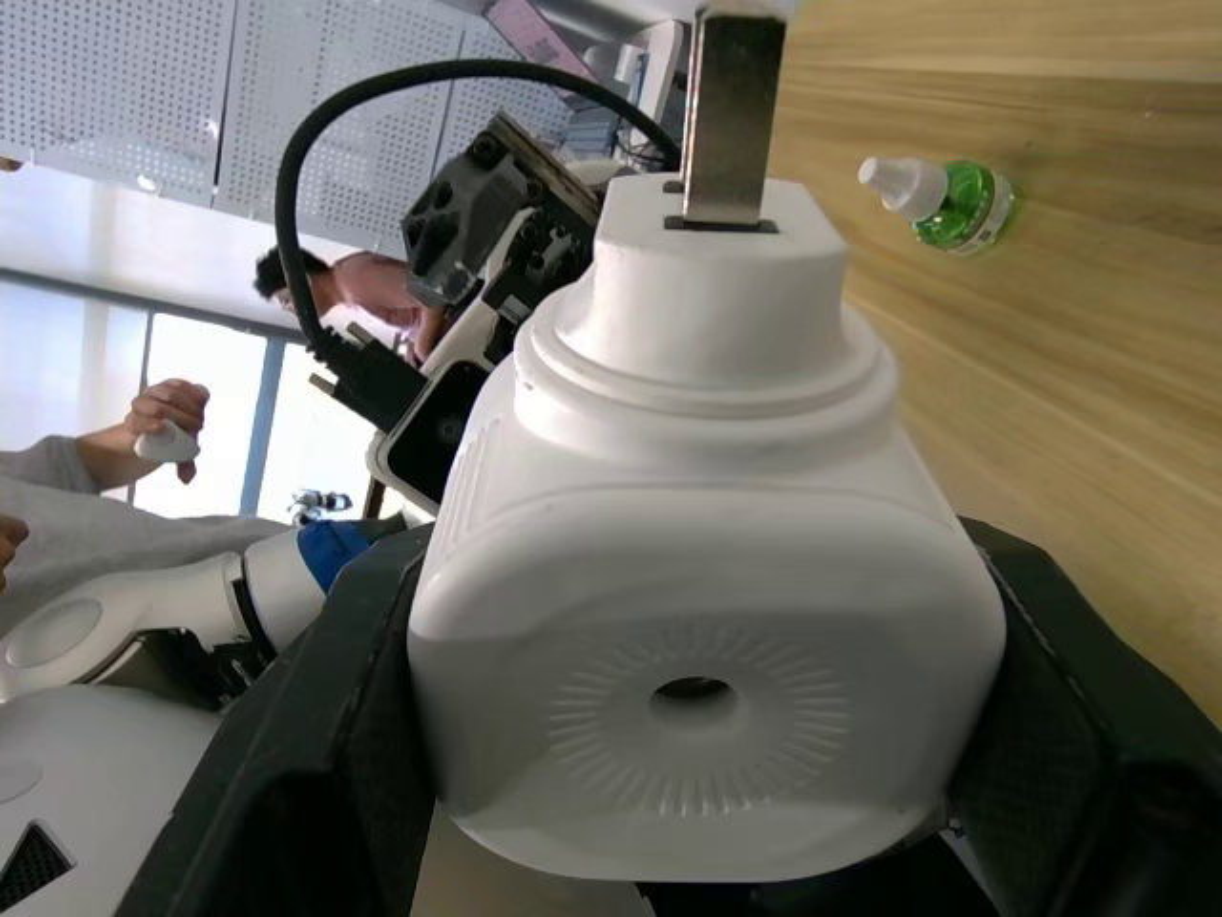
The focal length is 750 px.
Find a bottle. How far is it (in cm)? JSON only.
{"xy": [957, 205], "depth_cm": 36.5}
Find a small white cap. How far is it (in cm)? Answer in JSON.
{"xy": [909, 186], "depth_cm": 35.2}
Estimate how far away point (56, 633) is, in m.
0.32
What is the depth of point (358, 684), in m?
0.06
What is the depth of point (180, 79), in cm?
118.4
